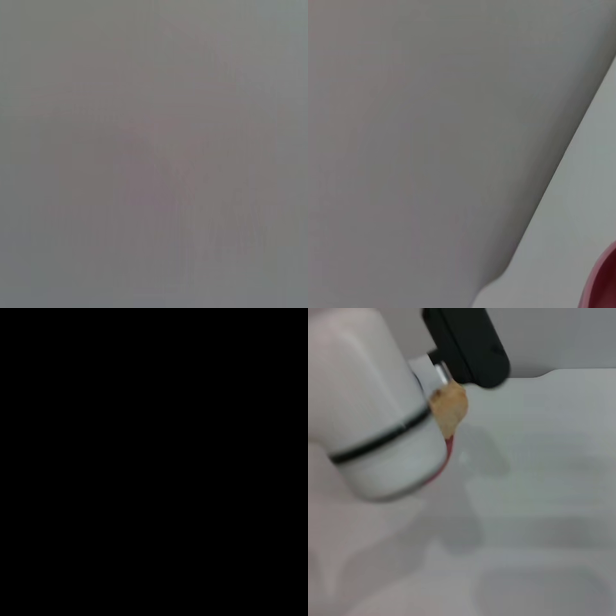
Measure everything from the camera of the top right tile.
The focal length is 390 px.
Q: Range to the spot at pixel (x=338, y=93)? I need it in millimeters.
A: 310
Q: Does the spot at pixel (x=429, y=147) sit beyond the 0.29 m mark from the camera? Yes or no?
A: Yes
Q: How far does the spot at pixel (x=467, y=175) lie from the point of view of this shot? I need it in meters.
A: 0.409
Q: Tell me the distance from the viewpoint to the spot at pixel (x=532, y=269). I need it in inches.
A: 17.1
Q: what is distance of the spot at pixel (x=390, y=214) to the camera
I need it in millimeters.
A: 376
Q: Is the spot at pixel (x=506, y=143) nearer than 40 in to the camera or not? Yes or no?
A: Yes
